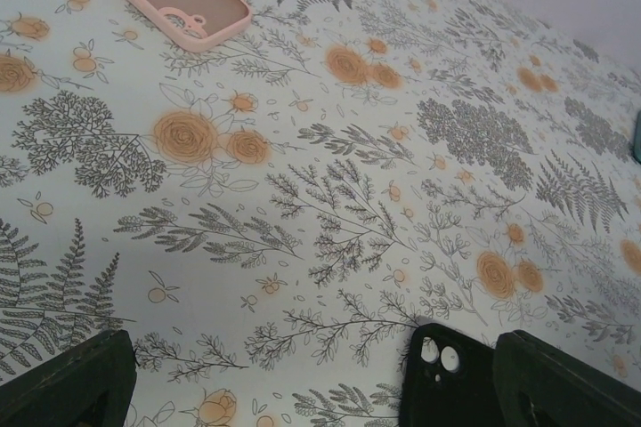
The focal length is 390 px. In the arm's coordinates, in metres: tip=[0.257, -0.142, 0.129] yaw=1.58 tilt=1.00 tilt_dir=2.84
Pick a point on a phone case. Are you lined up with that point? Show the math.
Phone case: pixel (199, 22)
Spot straight below the gripper: (213, 386)
Gap right in the picture ≈ -0.042 m
Gap up in the picture ≈ 0.253 m
Picture right, in the arm's axes = (cos(yaw), sin(yaw)) = (cos(1.58), sin(1.58)) = (-0.009, 1.000)
Picture up, in the arm's axes = (-sin(yaw), cos(yaw)) = (-1.000, -0.009)
Move = gap right × picture right + gap up × picture up = -0.042 × (-0.009, 1.000) + 0.253 × (-1.000, -0.009) = (-0.253, -0.044) m
Goal = tip + move = (0.257, -0.142) + (-0.253, -0.044) = (0.004, -0.186) m
Distance to move = √((-0.253)² + (-0.044)²) = 0.257 m
Lined up (within 0.02 m)? 0.257 ≥ 0.02, so no
